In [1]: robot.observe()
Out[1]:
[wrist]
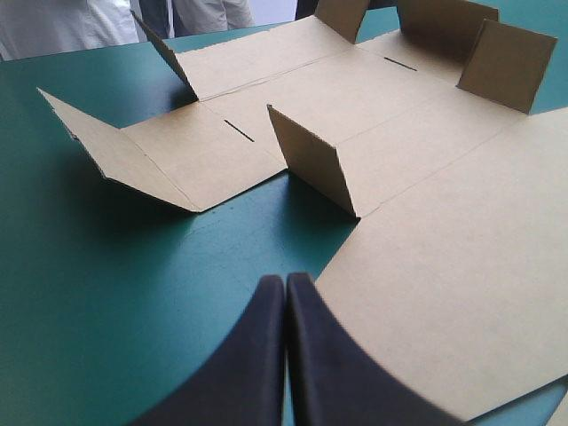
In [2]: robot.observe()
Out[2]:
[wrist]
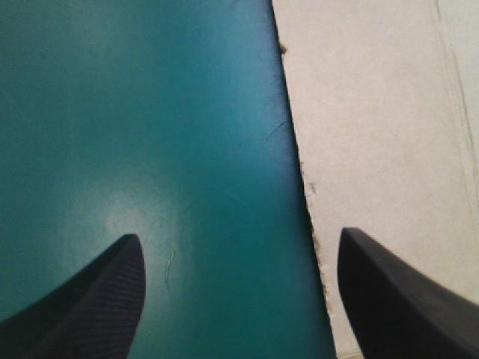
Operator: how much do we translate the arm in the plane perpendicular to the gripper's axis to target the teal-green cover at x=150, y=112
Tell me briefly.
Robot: Move the gripper 5.8 cm left and 1.4 cm up.
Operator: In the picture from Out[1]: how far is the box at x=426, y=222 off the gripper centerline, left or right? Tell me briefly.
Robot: Close to 12.6 cm right.
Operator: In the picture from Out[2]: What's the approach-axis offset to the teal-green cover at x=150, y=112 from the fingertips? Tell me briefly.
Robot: 14.4 cm ahead.
